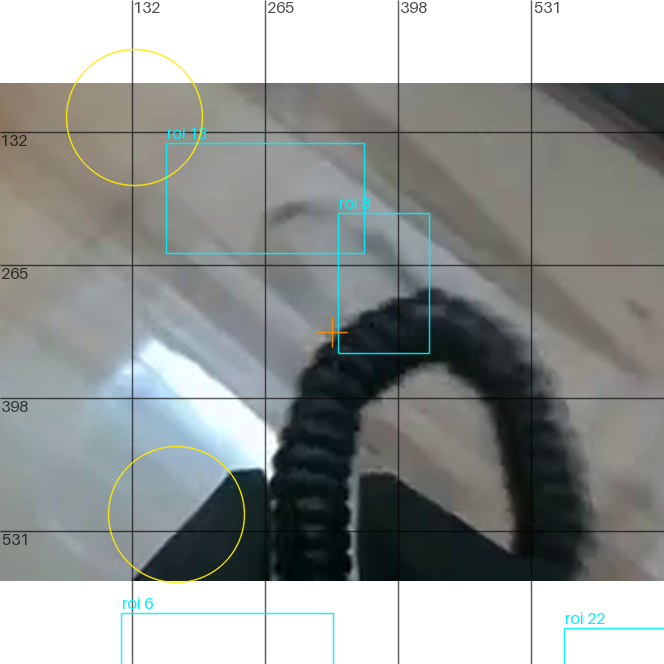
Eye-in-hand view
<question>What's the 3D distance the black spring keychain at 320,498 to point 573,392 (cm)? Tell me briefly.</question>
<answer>Roughly 10.0 cm in a straight line.</answer>
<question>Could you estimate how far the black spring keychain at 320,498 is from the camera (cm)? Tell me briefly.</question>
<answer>The camera is 9.8 cm from the black spring keychain at 320,498.</answer>
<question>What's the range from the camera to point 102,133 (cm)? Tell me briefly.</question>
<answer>About 19.5 cm from the camera.</answer>
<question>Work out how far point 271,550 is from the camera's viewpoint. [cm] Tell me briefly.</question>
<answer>Around 9.1 cm.</answer>
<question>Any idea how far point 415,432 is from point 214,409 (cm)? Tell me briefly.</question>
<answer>Close to 3.9 cm.</answer>
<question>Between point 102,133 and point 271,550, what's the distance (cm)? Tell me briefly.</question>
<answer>It comes to 12.9 cm.</answer>
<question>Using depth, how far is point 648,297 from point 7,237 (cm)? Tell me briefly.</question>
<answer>They're about 12.9 cm apart.</answer>
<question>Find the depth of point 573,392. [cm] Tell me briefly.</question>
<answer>I'd say 18.6 cm.</answer>
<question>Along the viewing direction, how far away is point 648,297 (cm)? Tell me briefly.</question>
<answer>It's roughly 19.2 cm from the lens.</answer>
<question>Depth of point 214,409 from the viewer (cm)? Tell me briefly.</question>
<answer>Its depth is about 17.9 cm.</answer>
